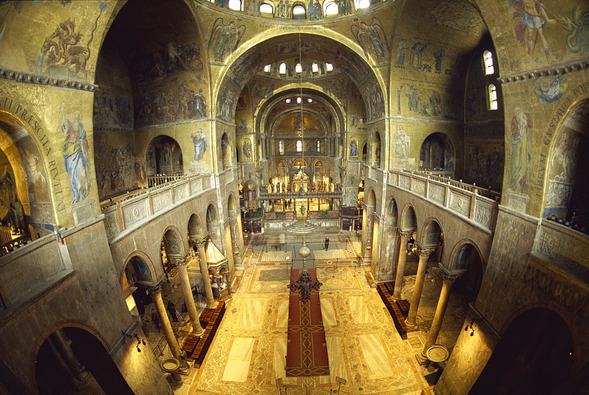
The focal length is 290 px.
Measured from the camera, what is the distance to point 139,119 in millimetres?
15680

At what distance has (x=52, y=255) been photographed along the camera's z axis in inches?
240

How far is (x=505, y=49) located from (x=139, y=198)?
10826 mm

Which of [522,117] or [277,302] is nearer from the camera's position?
[522,117]

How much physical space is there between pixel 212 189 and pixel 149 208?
568cm

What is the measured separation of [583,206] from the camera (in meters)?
8.21

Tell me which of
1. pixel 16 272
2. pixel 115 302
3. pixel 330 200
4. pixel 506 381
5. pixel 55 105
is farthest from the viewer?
pixel 330 200

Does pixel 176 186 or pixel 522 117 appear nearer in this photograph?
pixel 522 117

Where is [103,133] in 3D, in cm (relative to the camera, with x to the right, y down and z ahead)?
(-901, -304, 1362)

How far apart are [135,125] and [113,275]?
35.7 ft

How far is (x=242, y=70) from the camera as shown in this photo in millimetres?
16797

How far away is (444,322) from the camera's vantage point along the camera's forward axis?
527 inches

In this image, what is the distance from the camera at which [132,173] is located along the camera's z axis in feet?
51.9

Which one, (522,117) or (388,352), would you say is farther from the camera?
(388,352)

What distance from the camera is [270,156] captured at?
3628 cm

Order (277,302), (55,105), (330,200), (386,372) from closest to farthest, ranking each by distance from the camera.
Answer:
(55,105)
(386,372)
(277,302)
(330,200)

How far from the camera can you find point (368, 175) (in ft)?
62.8

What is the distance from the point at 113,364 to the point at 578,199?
1344cm

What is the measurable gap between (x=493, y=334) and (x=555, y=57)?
6.70m

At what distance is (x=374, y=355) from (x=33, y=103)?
13153mm

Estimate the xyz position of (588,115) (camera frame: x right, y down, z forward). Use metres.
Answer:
(6.23, -1.75, 6.11)

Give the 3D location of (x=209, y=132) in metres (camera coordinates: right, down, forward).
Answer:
(-4.38, -3.37, 14.82)

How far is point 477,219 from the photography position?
8.77 m
